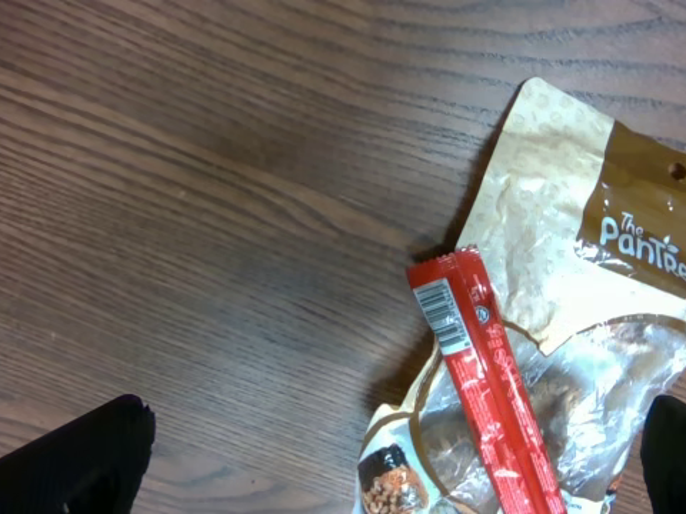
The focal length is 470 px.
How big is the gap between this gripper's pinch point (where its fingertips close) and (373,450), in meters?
0.13

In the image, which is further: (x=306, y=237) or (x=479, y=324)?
(x=306, y=237)

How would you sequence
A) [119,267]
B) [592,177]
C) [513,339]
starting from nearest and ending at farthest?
1. [592,177]
2. [513,339]
3. [119,267]

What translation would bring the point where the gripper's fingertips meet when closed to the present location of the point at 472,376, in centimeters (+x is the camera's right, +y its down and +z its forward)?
(4.8, 1.8, 10.3)

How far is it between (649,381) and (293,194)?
18.0 cm

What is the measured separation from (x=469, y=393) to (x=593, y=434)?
6.1 cm

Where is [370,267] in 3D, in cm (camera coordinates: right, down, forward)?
(1.4, 0.5, 21.9)

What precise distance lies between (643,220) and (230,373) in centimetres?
20.6

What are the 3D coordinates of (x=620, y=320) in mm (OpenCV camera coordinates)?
(119, 27, 187)

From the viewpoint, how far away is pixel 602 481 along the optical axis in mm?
207

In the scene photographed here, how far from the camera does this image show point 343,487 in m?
0.26

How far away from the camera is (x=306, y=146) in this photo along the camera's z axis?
0.676 ft

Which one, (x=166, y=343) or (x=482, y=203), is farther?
(x=166, y=343)

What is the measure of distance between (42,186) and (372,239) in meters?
0.15

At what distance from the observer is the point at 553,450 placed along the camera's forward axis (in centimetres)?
20.0

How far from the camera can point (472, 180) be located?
0.20 meters

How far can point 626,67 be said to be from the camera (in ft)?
0.60

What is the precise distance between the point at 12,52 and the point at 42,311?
0.12 meters

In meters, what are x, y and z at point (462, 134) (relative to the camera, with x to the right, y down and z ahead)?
(0.052, -0.053, 0.198)

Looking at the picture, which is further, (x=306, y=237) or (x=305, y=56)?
(x=306, y=237)

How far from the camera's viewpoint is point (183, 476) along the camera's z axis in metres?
0.27

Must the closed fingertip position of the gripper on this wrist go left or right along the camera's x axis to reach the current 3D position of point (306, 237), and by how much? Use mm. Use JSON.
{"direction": "left", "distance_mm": 25}

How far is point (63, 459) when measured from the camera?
0.242 feet

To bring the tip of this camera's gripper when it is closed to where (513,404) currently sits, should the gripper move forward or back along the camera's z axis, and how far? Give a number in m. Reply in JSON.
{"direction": "forward", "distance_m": 0.099}

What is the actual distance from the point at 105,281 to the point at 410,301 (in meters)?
0.15

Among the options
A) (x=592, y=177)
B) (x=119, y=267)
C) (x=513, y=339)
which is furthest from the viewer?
(x=119, y=267)

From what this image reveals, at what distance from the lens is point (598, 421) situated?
0.20 meters
